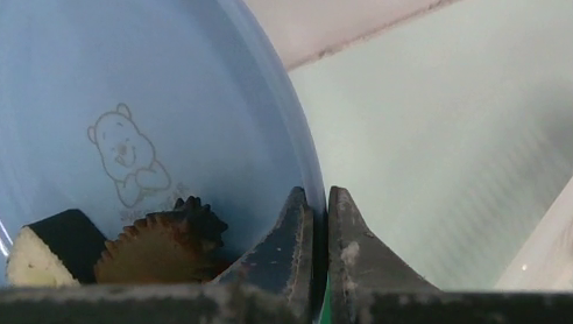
Say which is more distant from the camera: the spot at (x=549, y=85) or the spot at (x=161, y=117). Reply in plain English.
Looks like the spot at (x=549, y=85).
Tell me the distance from the camera to the spot at (x=383, y=94). [cm] No need to be exact. Reply in plain English.
I'd say 48 cm.
Depth reading at the spot at (x=28, y=183)? [cm] No need to be exact. Reply in plain English.
Roughly 23 cm from the viewpoint.
What's the depth of the spot at (x=549, y=157) in this frame? [cm] No need to be exact. Reply in plain English.
Looks like 43 cm.
please estimate depth for the spot at (x=167, y=28)
[cm] No need to be exact. Reply in plain English.
Roughly 16 cm.
What distance is the spot at (x=416, y=48) from the camera at? [cm] No need to be exact. Reply in plain English.
It's about 49 cm away.
Measure the spot at (x=161, y=117) to the spot at (x=28, y=183), straight line. [cm] No need to be exact. Reply in plain English.
Around 9 cm, point to point.
